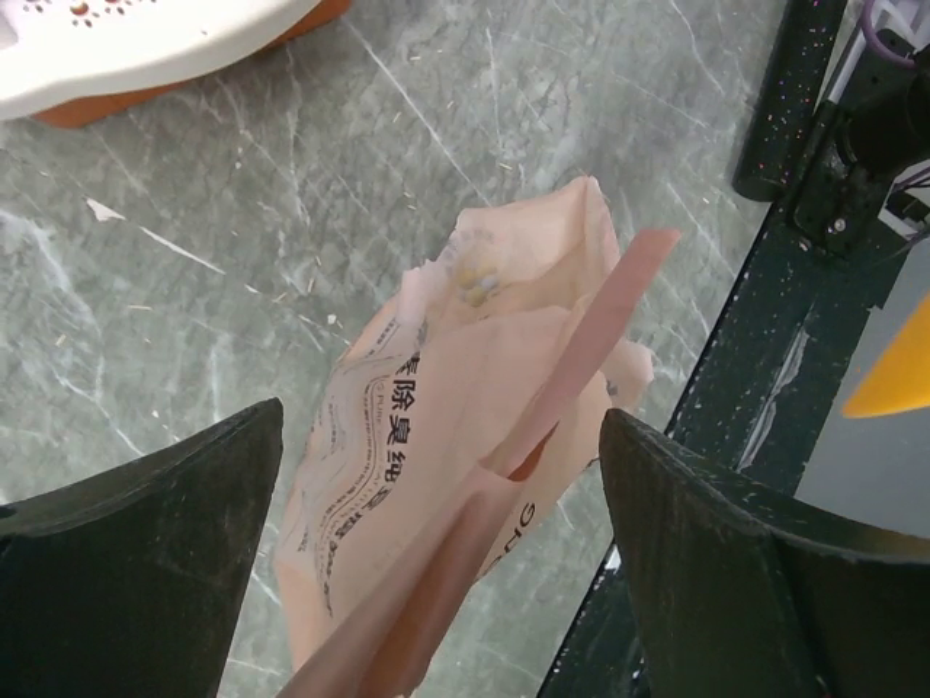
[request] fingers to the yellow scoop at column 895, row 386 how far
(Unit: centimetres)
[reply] Distance is 13.3 centimetres.
